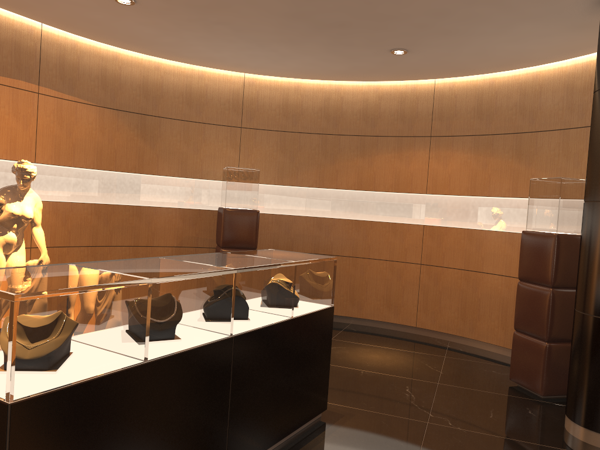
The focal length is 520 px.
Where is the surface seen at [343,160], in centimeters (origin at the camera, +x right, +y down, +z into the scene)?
(60, -89, 715)

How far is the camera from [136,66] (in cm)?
643

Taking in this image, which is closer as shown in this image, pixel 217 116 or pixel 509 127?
pixel 509 127

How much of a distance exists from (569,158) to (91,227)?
5.43 m

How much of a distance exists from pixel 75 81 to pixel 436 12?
4.01 m

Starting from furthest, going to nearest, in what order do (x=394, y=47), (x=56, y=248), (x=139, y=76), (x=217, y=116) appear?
(x=217, y=116) → (x=139, y=76) → (x=56, y=248) → (x=394, y=47)

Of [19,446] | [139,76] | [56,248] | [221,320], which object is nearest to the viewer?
[19,446]

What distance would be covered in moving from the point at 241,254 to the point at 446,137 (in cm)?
396

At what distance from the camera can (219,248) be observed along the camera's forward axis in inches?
252

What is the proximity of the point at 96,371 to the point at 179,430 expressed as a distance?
653 mm

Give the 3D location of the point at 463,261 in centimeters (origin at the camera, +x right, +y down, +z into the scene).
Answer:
(203, 45, 646)

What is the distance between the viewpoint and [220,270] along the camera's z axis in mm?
2724

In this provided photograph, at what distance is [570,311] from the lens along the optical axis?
4652 mm

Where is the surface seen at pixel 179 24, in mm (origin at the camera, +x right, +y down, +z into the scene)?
(-1205, -2002, 5198)

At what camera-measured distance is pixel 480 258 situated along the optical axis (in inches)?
249

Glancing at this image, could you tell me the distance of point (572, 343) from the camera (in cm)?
403

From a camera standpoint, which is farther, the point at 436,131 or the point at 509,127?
the point at 436,131

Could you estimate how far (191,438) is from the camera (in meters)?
2.61

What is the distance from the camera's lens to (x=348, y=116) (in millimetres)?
7127

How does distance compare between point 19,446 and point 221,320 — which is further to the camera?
point 221,320

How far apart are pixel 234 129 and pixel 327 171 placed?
1398mm

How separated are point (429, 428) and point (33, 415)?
292cm

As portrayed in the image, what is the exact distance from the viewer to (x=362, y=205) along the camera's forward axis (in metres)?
7.11
